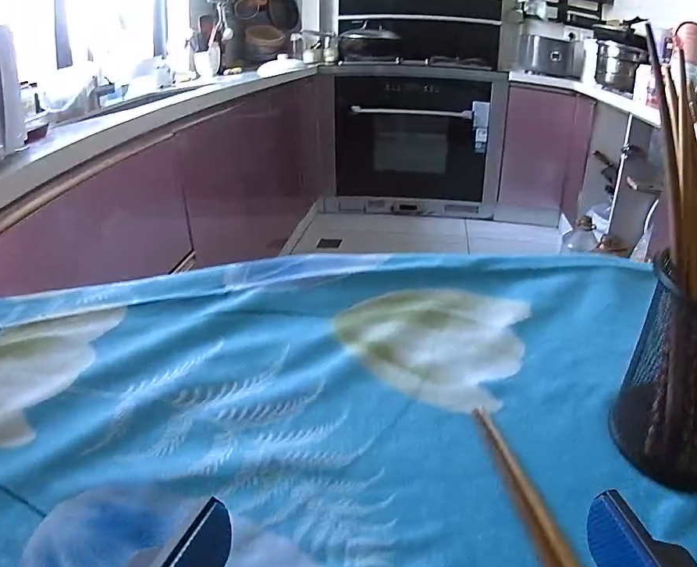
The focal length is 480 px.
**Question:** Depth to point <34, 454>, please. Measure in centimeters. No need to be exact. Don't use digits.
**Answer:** Twenty-two centimetres.

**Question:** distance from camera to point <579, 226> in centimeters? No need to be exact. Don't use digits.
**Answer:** One hundred sixty-one centimetres.

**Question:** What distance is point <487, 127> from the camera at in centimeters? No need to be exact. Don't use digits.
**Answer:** Two hundred twenty centimetres.

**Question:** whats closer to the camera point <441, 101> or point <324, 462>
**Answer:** Point <324, 462>.

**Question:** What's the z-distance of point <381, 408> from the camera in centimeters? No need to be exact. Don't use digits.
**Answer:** Twenty-five centimetres.

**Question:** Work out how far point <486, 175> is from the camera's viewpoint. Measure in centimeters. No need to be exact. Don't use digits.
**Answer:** Two hundred thirty-three centimetres.

